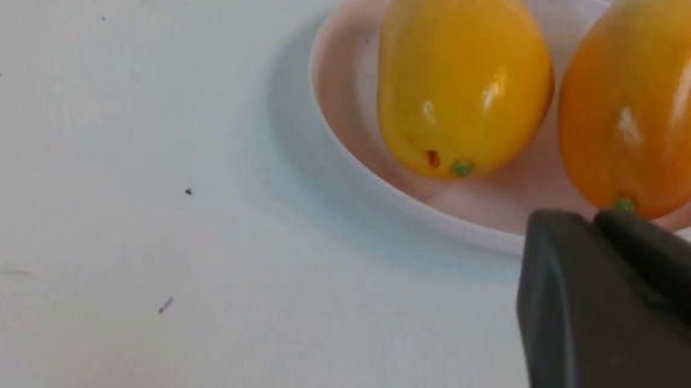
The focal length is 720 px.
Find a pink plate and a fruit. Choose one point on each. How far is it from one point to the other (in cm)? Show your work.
Pink plate: pixel (484, 211), depth ≈ 27.0 cm
Fruit: pixel (466, 68), depth ≈ 24.4 cm
Gap in the image plane ≈ 5.4 cm
Depth gap = 27.0 − 24.4 = 2.6 cm
Total distance = √(gap in the image plane² + depth gap²) = √(5.4² + 2.6²) = 6.0 cm
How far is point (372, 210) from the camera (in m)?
0.275
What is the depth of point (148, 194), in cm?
28.8
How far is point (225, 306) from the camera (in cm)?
24.8
